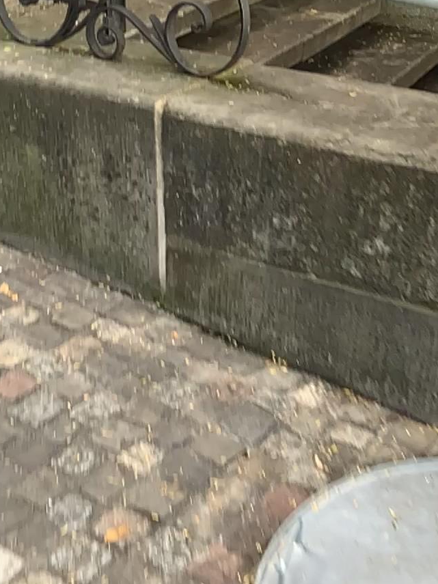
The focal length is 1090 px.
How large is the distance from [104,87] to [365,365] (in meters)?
0.91

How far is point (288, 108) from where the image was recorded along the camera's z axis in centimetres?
248

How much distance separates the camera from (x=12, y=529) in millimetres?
2054

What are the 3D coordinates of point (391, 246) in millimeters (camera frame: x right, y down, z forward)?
(367, -96, 2315)

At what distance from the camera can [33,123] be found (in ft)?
9.06

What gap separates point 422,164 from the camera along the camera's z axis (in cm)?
222

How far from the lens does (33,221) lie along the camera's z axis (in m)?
2.91

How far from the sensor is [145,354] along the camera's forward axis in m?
2.60

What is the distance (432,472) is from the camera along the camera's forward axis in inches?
87.7

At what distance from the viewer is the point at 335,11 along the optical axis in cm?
474

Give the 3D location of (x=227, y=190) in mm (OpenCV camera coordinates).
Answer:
(20, -234, 2508)

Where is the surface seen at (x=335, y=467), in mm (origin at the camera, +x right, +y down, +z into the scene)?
(240, 361, 2277)

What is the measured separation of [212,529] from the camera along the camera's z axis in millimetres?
2095
